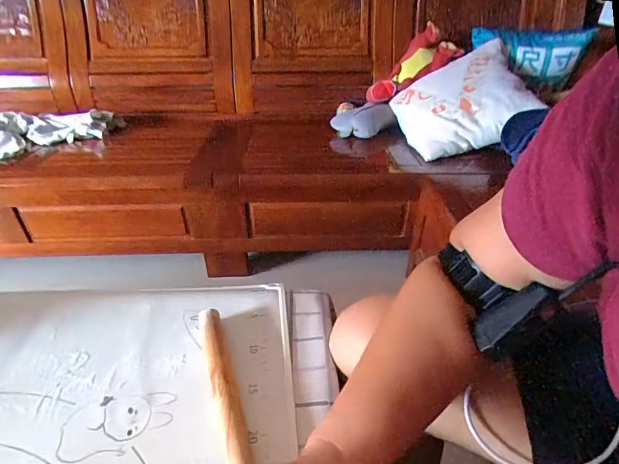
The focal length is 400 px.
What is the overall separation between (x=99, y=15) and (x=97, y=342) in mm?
1447

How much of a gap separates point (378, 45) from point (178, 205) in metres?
0.87

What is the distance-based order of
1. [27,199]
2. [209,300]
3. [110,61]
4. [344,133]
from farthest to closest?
[110,61] > [344,133] > [27,199] > [209,300]

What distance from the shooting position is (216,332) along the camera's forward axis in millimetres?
442

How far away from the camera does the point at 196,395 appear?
39.7cm

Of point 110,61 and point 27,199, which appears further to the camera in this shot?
point 110,61

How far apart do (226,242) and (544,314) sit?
97.0 cm

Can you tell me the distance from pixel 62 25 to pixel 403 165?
1336 millimetres

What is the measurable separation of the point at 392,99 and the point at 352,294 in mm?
660

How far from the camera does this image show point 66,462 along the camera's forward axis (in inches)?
13.65

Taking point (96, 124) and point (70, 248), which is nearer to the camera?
point (70, 248)

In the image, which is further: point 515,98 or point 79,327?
point 515,98

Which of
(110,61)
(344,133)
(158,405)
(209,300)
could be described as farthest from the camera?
(110,61)

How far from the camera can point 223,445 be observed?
0.35 meters

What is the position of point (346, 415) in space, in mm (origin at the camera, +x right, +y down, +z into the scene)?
(26, 130, 281)

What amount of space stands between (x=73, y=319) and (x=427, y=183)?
918mm

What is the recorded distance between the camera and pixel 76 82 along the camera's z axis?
4.688ft

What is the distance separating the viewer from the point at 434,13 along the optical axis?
1329 millimetres

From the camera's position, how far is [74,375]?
1.376ft

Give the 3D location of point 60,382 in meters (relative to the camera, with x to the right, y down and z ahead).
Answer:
(-0.260, 0.157, 0.414)

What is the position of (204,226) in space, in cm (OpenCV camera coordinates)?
(-30.2, -1.4, 114.1)

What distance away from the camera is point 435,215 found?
1.15m

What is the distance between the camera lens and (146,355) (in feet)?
1.45
